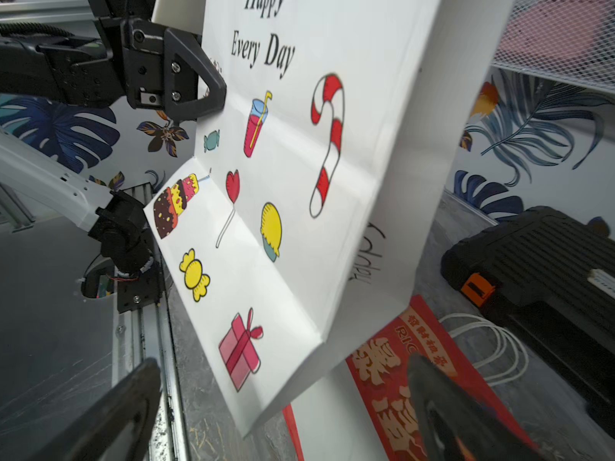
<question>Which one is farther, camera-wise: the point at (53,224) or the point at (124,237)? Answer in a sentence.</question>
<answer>Measured from the camera, the farther of the point at (53,224) and the point at (124,237) is the point at (53,224).</answer>
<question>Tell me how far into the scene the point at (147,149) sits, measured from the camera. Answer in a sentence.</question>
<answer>Measured from the camera, the point at (147,149) is 67.2 cm away.</answer>
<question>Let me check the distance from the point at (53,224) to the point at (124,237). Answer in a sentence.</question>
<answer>The distance of the point at (53,224) from the point at (124,237) is about 35.7 cm.</answer>
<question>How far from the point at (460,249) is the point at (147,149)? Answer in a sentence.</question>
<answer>The distance from the point at (147,149) to the point at (460,249) is 77.6 cm.</answer>
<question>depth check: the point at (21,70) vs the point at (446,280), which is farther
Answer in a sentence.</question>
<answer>In this photo, of the point at (21,70) and the point at (446,280), the more distant one is the point at (446,280).</answer>
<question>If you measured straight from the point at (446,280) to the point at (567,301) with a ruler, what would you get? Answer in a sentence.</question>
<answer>Taking depth into account, the point at (446,280) and the point at (567,301) are 15.7 cm apart.</answer>
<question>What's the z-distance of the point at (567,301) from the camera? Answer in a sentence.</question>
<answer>The depth of the point at (567,301) is 42.6 cm.</answer>
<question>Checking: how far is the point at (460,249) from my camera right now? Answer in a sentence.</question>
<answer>From where the picture was taken, the point at (460,249) is about 48.7 cm away.</answer>
